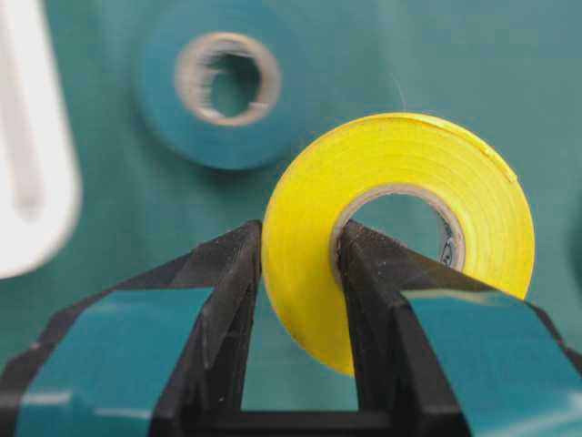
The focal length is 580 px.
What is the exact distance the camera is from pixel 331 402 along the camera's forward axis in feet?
0.804

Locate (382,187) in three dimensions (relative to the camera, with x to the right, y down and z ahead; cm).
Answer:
(2.4, -0.7, 14.0)

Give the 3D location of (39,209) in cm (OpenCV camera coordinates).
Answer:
(-8.7, -0.2, 20.8)

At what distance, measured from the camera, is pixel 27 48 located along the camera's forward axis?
0.678ft

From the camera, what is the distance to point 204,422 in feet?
0.252

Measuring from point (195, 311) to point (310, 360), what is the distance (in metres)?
0.166

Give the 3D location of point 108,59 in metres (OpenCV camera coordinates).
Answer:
(-0.074, -0.066, 0.247)

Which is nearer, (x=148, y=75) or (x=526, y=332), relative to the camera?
(x=526, y=332)

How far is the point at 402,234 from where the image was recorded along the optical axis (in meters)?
0.245

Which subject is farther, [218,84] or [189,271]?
[218,84]

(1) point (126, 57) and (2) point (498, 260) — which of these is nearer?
(2) point (498, 260)

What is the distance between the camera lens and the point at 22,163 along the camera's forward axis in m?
0.248

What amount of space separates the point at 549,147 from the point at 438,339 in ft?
0.633

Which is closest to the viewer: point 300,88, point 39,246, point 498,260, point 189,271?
point 189,271

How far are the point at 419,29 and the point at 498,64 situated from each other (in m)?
0.037

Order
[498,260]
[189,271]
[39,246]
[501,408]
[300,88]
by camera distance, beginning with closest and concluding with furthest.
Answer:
[501,408]
[189,271]
[498,260]
[39,246]
[300,88]

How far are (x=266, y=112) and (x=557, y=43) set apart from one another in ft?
0.422

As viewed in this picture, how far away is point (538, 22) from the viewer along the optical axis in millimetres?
246

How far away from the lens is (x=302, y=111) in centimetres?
23.0

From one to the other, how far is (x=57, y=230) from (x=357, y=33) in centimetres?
14.5

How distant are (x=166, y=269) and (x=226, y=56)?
0.153 metres

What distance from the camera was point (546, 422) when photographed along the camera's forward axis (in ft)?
0.219

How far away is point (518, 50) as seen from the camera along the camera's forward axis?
0.246m
